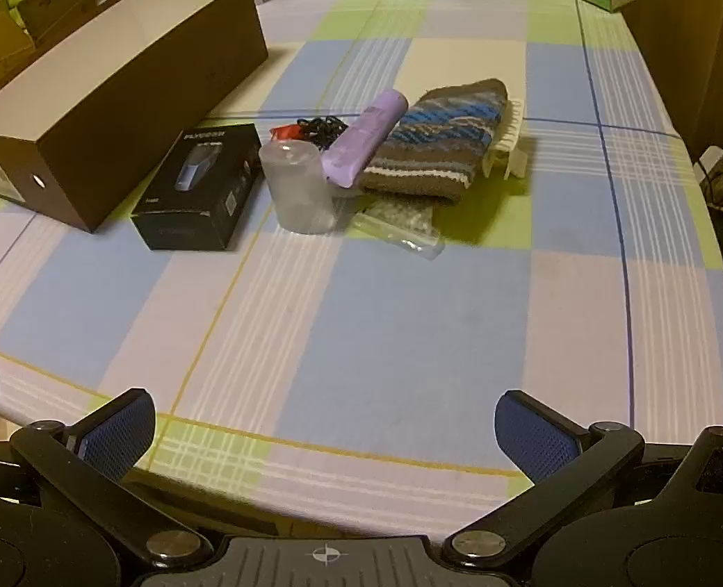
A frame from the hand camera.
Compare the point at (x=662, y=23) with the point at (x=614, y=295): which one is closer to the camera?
The point at (x=614, y=295).

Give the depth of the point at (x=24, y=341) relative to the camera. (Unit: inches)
15.4 in.

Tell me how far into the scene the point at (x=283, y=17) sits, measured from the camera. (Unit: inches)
27.8 in.

